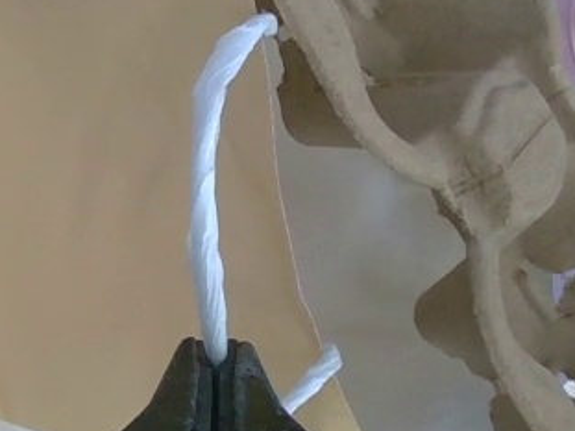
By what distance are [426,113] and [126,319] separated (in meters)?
0.109

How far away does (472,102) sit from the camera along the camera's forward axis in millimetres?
201

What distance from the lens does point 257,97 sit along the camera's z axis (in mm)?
175

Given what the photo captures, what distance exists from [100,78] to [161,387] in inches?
4.84

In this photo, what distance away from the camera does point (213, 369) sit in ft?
0.416

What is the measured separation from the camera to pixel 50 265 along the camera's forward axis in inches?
10.47

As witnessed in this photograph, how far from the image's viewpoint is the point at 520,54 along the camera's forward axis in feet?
0.716

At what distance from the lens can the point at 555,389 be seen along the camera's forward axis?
0.207m

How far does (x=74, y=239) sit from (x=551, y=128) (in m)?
0.143

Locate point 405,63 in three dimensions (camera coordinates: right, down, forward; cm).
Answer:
(3.2, -4.2, 22.8)

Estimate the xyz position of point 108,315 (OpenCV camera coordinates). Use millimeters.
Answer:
(-58, 32, 252)

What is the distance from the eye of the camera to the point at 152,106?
20.6 cm

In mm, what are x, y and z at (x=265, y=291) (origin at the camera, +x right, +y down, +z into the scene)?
(-6, 18, 190)

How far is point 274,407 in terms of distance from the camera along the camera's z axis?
107 mm

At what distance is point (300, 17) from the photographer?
0.166 m

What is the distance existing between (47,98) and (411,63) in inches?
4.19
